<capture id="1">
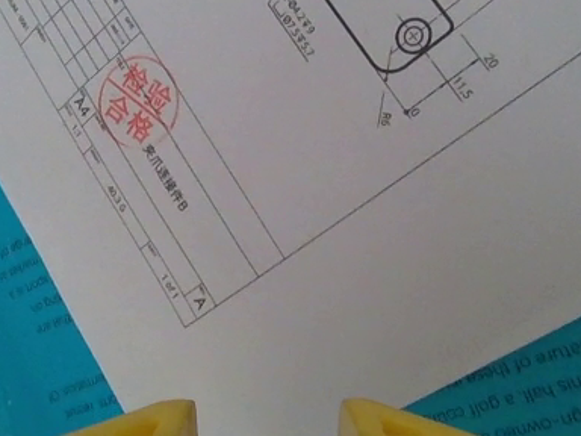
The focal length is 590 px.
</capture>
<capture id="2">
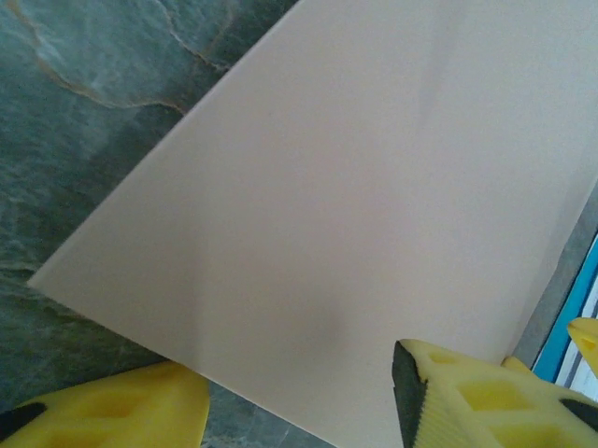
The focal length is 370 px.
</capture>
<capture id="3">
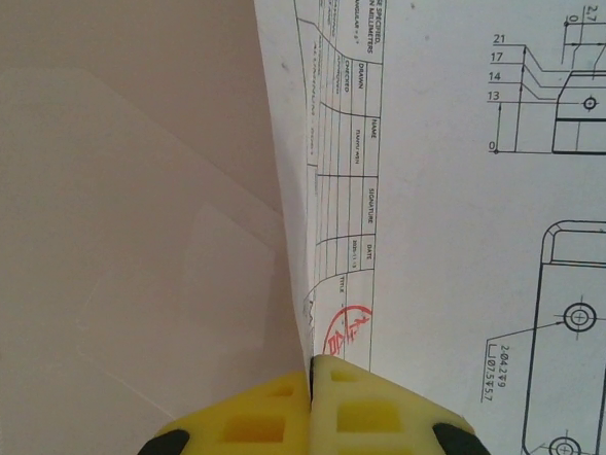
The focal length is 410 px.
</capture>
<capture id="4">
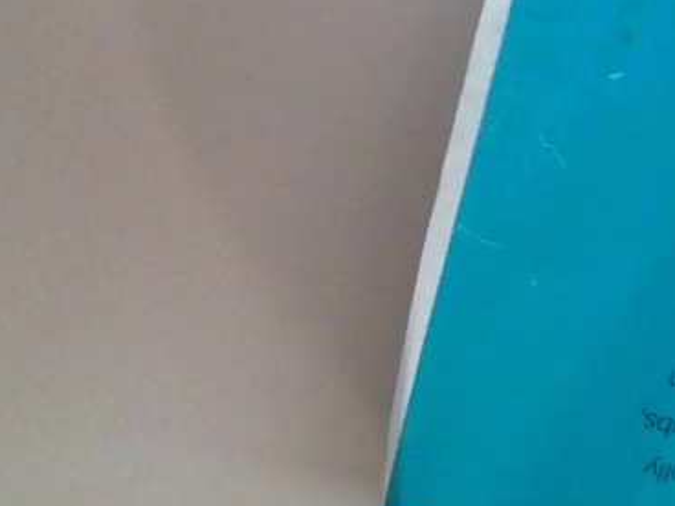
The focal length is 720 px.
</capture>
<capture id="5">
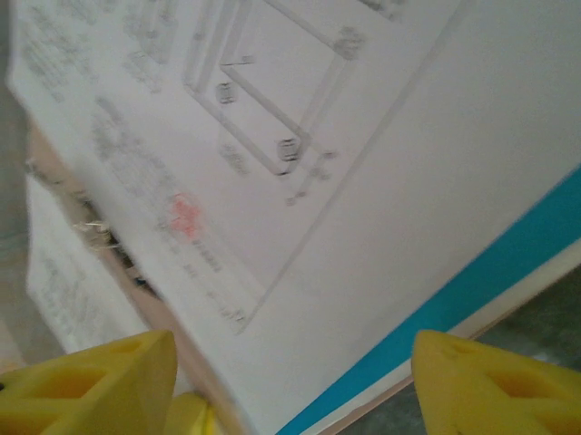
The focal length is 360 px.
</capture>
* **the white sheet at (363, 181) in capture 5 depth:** 11.1cm
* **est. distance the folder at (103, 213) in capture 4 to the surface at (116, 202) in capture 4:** 0.3cm
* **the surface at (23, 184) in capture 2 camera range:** 6.3cm
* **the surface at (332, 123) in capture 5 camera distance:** 11.2cm
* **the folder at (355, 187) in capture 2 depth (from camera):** 11.3cm
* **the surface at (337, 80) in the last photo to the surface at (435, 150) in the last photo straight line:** 3.6cm
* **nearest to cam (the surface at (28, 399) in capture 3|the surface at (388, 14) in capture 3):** The surface at (388, 14) in capture 3
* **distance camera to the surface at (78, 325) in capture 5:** 34.8cm
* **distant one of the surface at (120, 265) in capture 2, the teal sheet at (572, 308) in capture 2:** The teal sheet at (572, 308) in capture 2
